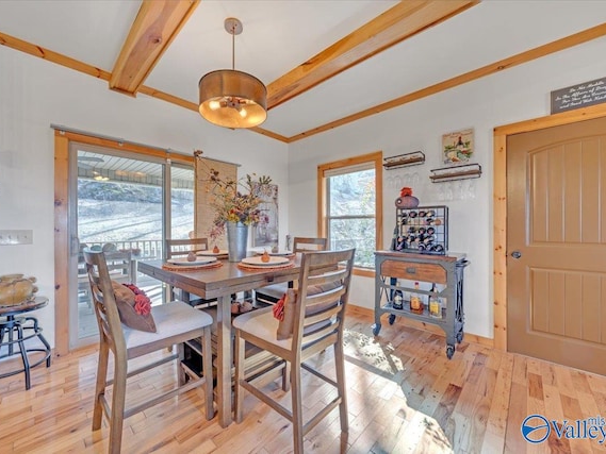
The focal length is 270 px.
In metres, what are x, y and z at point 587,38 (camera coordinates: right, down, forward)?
(2.20, -1.47, 2.18)

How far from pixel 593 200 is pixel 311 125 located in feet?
10.1

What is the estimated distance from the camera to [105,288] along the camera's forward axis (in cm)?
118

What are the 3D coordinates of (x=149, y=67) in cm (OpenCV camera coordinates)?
(-135, -140, 227)

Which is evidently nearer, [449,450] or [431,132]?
[449,450]

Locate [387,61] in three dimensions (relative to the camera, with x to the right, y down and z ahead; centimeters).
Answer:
(76, -153, 248)

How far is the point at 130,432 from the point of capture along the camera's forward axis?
145 centimetres

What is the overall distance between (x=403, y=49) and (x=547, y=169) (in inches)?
63.3

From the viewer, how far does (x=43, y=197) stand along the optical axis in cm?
220

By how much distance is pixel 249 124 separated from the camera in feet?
6.83

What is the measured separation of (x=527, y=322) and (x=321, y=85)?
9.88 ft

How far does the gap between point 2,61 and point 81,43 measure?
616 millimetres

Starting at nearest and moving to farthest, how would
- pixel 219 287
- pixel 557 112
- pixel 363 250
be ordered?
pixel 219 287 < pixel 557 112 < pixel 363 250

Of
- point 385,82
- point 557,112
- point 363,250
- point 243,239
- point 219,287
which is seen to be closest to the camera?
point 219,287

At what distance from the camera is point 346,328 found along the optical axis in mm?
3073

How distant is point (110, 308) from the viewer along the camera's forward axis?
1193 millimetres

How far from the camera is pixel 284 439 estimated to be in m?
1.45

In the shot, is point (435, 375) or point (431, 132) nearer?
point (435, 375)

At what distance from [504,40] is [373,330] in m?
2.85

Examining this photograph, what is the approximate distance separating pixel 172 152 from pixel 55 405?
244cm

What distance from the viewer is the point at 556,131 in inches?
91.5

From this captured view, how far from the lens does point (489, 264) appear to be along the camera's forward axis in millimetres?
2647

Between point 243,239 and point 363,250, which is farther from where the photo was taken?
point 363,250
